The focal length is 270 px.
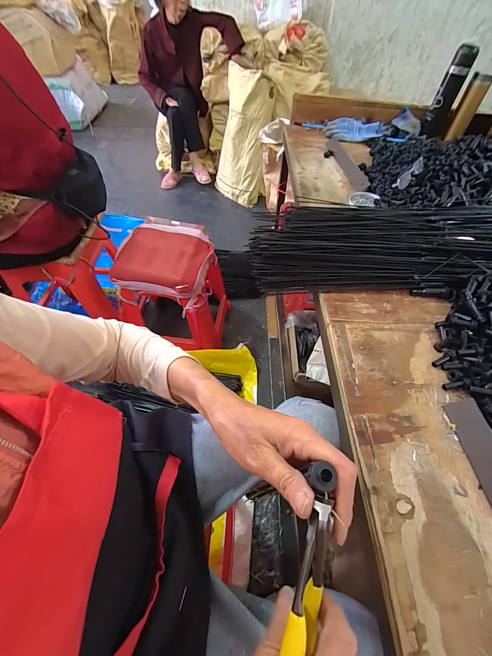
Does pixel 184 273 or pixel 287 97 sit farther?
pixel 287 97

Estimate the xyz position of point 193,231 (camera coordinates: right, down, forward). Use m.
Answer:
(-0.185, -0.347, 1.017)

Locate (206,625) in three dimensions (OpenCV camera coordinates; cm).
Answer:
(-5.0, 39.1, 33.8)

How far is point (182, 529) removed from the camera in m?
0.369

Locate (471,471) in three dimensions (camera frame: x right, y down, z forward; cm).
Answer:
(29.5, 18.8, 32.4)

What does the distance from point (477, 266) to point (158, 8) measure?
216.0 centimetres

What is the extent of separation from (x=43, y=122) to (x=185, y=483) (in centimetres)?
86.0

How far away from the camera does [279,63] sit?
158.0 centimetres

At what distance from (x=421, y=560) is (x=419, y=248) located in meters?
0.491

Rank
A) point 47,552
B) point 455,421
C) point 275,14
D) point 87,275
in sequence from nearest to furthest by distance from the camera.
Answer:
point 47,552 < point 455,421 < point 87,275 < point 275,14

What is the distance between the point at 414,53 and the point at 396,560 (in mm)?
2777

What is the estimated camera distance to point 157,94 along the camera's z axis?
1795 millimetres

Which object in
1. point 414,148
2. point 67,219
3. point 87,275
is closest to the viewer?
point 414,148

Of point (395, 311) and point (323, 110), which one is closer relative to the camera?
point (395, 311)

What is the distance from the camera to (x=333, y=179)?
774 mm

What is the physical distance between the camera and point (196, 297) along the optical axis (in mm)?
955

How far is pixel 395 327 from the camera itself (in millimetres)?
463

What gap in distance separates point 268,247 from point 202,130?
1978mm

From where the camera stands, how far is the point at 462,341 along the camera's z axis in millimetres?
426

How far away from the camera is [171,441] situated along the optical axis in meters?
0.429

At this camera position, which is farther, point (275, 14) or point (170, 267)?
point (275, 14)

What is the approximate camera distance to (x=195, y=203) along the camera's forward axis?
6.331ft

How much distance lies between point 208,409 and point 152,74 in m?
2.461
